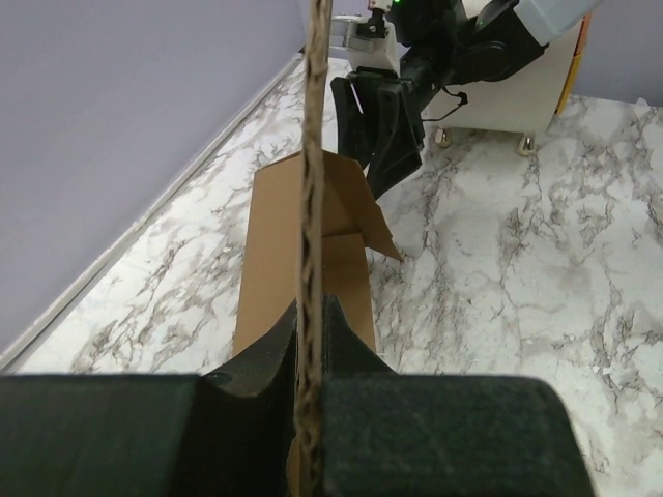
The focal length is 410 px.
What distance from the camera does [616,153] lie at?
60.3 centimetres

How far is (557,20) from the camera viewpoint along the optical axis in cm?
35.5

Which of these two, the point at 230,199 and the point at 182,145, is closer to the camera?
the point at 230,199

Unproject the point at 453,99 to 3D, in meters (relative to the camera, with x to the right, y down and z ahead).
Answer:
(0.163, -0.213, 0.559)

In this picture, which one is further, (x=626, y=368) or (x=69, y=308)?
(x=69, y=308)

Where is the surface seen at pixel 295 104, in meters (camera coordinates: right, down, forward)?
(-0.075, -0.286, 0.773)

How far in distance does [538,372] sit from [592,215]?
0.246 m

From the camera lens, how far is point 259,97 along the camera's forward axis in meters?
0.795

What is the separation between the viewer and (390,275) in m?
0.522

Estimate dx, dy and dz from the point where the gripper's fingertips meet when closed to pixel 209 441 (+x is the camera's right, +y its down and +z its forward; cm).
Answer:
(-0.4, -0.2, -11.4)

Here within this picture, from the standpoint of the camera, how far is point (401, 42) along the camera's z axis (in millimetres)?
425

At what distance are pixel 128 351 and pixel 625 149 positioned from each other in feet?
2.478

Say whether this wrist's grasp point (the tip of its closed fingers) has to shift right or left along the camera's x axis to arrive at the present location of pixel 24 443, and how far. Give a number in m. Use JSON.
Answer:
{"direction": "left", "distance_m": 0.016}

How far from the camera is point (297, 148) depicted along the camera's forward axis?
2.280 feet

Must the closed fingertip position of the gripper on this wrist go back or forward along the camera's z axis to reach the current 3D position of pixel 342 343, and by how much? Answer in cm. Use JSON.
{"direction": "back", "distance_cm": 5.3}

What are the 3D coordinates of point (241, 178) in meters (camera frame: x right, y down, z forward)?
(-0.153, -0.123, 0.665)

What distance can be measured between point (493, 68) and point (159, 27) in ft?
1.554

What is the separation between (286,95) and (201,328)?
0.500 meters

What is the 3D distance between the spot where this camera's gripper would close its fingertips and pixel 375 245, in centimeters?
35.1

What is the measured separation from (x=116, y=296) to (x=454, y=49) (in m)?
0.518

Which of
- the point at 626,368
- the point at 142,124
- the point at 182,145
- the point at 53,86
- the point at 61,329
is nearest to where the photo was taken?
the point at 626,368

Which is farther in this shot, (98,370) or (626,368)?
(98,370)

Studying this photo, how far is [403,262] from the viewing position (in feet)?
1.745

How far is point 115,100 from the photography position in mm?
557

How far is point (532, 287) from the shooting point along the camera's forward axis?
490 mm

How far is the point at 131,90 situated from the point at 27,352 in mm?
379

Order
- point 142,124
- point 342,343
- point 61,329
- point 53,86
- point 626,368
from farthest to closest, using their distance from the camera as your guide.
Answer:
point 142,124 → point 61,329 → point 53,86 → point 626,368 → point 342,343
